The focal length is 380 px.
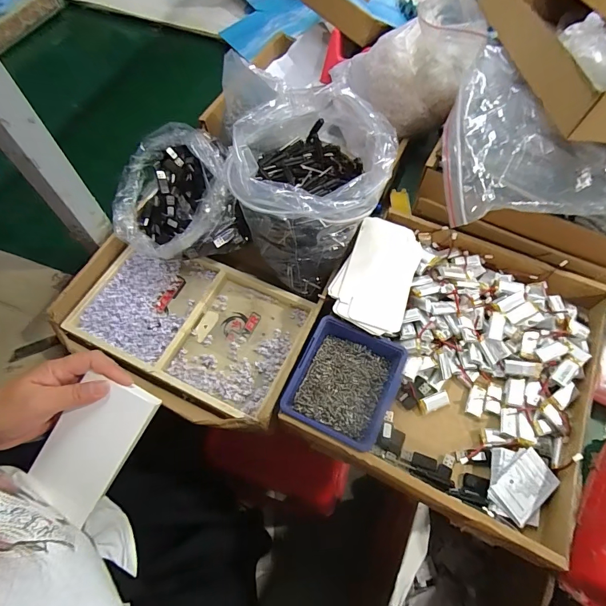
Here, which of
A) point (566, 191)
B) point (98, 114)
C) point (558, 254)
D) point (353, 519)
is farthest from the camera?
point (353, 519)

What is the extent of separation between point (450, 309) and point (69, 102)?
37.40 inches

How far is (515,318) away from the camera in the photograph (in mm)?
533

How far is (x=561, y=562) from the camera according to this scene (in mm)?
392

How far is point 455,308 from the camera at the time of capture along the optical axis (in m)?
0.543

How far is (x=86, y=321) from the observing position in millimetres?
563

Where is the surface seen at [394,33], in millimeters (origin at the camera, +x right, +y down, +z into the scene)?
(150, -441, 620)

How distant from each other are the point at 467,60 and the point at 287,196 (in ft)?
1.190

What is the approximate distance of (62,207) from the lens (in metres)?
0.522

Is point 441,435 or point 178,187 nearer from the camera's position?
point 441,435

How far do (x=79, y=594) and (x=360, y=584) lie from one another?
42.96 inches

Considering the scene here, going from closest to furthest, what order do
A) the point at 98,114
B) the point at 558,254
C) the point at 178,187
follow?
the point at 558,254 < the point at 178,187 < the point at 98,114

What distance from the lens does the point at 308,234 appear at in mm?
490

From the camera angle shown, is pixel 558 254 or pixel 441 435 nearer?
pixel 441 435

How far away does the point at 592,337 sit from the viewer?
52.1 cm

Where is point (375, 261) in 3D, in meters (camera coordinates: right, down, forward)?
(0.105, -0.060, 0.545)

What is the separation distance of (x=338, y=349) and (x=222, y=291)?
21.2cm

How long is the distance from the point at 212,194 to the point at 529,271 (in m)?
0.492

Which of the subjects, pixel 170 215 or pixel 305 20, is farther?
pixel 305 20

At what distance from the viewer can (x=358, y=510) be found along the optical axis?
3.743 ft

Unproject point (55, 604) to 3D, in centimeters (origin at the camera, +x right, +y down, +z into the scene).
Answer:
(-13.7, 16.7, 21.1)

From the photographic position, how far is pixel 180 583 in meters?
0.448

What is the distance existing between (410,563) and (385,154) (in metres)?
0.770
